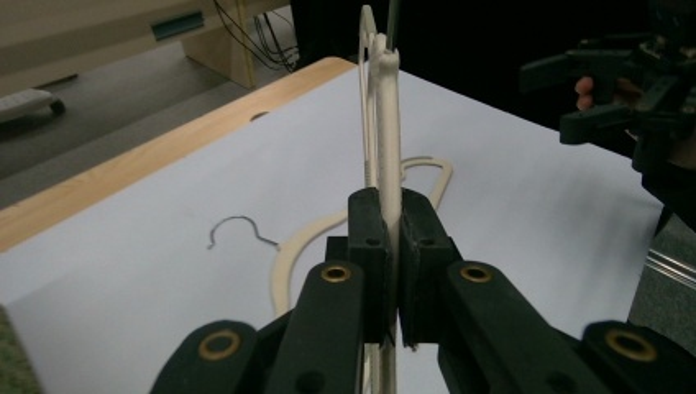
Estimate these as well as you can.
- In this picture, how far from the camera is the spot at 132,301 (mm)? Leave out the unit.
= 322
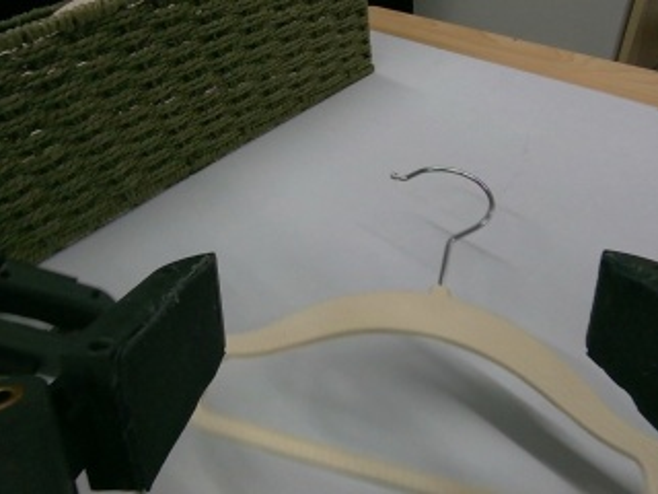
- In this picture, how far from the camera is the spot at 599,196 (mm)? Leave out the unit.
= 250
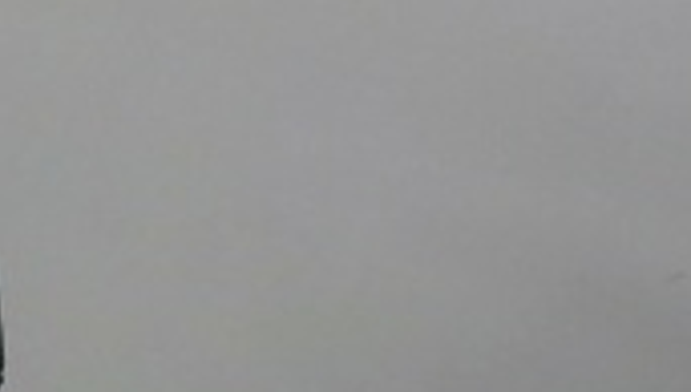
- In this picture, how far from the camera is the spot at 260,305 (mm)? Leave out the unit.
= 254
